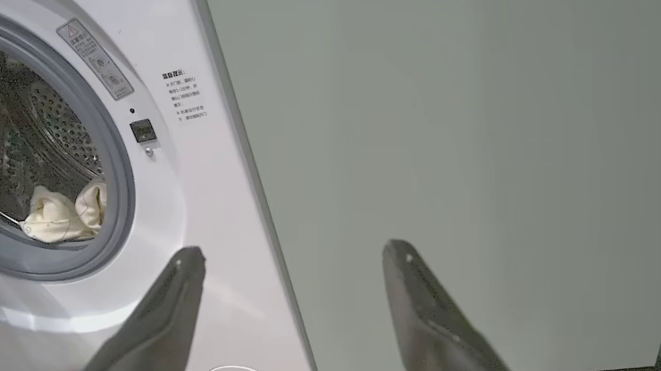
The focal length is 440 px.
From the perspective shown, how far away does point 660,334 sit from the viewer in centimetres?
51.3

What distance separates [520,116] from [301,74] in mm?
193

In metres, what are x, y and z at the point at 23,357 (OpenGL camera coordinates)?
(-0.446, -0.250, -0.584)

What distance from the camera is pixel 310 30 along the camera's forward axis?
1.186ft

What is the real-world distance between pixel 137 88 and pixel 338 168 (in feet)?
0.678

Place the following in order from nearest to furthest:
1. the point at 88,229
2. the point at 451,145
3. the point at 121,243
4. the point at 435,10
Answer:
the point at 435,10, the point at 451,145, the point at 121,243, the point at 88,229

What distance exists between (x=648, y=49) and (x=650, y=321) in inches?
12.41

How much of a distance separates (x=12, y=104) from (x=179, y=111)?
0.344 meters

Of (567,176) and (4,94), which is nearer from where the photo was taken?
(567,176)

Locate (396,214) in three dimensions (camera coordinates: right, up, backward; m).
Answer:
(0.064, -0.030, -0.443)

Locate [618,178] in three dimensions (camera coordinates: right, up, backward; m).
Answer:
(0.264, 0.006, -0.420)

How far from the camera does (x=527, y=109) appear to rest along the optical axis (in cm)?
39.0

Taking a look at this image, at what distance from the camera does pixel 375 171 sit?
0.421 metres

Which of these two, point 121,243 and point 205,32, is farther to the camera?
point 121,243

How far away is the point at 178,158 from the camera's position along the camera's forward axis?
1.374 feet

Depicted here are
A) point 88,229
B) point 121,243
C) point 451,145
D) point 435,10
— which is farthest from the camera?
point 88,229

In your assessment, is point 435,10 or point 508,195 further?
point 508,195

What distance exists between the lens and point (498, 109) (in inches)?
15.38

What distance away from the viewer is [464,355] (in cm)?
7.4

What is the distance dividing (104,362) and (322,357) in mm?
516

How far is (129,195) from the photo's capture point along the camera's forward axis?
468 millimetres

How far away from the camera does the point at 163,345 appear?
0.245 ft

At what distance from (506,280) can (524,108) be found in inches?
7.60
